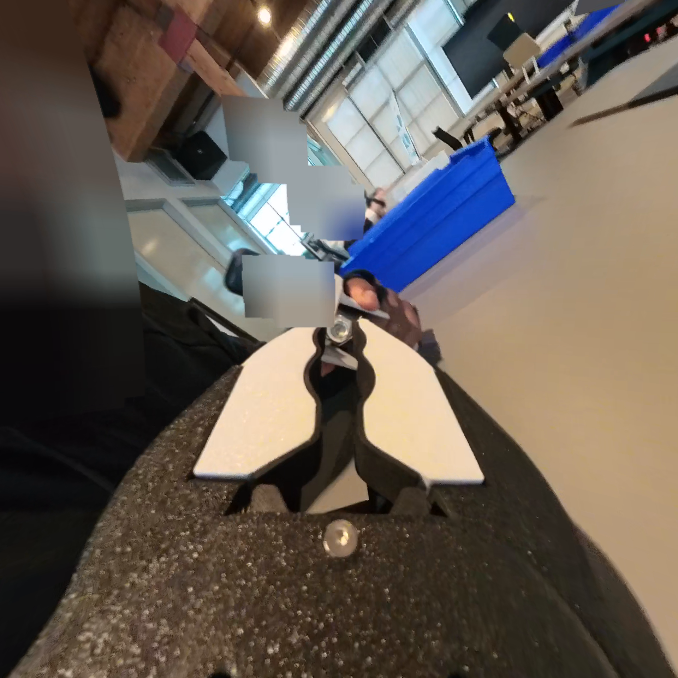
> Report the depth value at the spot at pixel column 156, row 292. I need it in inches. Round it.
~14 inches
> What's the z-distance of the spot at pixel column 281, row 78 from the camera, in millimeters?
~3895 millimeters
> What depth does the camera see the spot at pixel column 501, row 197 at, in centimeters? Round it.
~42 centimeters
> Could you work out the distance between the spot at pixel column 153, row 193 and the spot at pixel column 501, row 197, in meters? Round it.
~3.61 meters
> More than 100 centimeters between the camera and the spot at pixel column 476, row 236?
no
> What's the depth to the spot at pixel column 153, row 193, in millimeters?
~2974 millimeters
